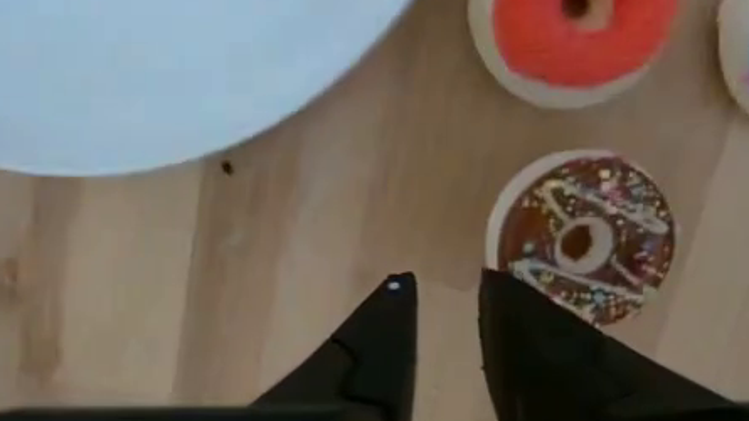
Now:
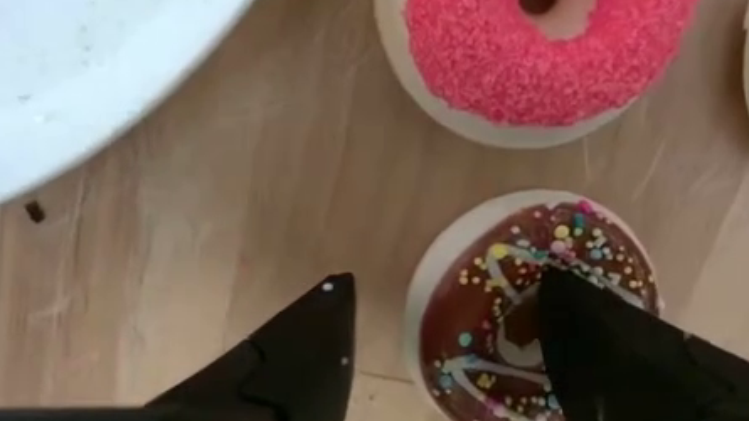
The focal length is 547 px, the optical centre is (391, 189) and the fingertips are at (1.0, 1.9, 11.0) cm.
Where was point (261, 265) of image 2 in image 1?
[384, 205]
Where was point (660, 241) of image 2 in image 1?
[671, 179]
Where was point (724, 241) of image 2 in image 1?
[719, 179]
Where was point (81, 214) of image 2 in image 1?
[259, 169]
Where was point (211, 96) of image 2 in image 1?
[354, 81]
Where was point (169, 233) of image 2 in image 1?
[321, 183]
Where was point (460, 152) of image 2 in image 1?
[523, 114]
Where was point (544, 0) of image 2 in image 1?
[579, 8]
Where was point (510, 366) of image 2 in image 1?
[565, 271]
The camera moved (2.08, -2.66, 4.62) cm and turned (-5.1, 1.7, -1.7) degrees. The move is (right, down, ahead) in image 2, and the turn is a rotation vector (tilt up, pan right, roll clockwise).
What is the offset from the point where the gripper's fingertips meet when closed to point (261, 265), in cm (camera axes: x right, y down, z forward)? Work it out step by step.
Same point in image 1: (384, 205)
Lens distortion: small
With the camera's turn undone = (384, 205) rotated by (5.1, -1.7, 1.7) degrees = (368, 156)
Shift in y = 156 - 265 = -109 px
Pixels from centre = 156 - 189 = -33 px
Depth = (focal length * move down - pixels from centre * move ahead) / shift = (547 * (-2.66) - (-33) * 4.62) / (-109) = (-1455.02 - (-152.46)) / (-109) = -1302.56 / (-109) = 12.0 cm
Right of the camera = (x - centre x) * depth / focal length = (261 - 391) * 12.0 / 547 = -2.9 cm
Down from the camera = (y - centre y) * depth / focal length = (265 - 189) * 12.0 / 547 = 1.7 cm
Offset = (right, down, depth) - fingertips = (-2.9, 1.7, 12.0) - (1.0, 1.9, 11.0) = (-3.9, -0.2, 1.0) cm
Between the fingers? maybe
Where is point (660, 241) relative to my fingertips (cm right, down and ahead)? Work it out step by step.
Same point in image 1: (671, 179)
Lens distortion: small
With the camera's turn undone = (671, 179) rotated by (5.1, -1.7, 1.7) degrees = (653, 139)
Shift in y = 139 - 241 = -102 px
Pixels from centre = 139 - 189 = -50 px
Depth = (focal length * move down - pixels from centre * move ahead) / shift = (547 * (-2.66) - (-50) * 4.62) / (-102) = (-1455.02 - (-231)) / (-102) = -1224.02 / (-102) = 12.0 cm
Right of the camera = (x - centre x) * depth / focal length = (660 - 391) * 12.0 / 547 = 5.9 cm
Down from the camera = (y - centre y) * depth / focal length = (241 - 189) * 12.0 / 547 = 1.1 cm
Offset = (right, down, depth) - fingertips = (5.9, 1.1, 12.0) - (1.0, 1.9, 11.0) = (4.9, -0.8, 1.0) cm
Between the fingers? maybe
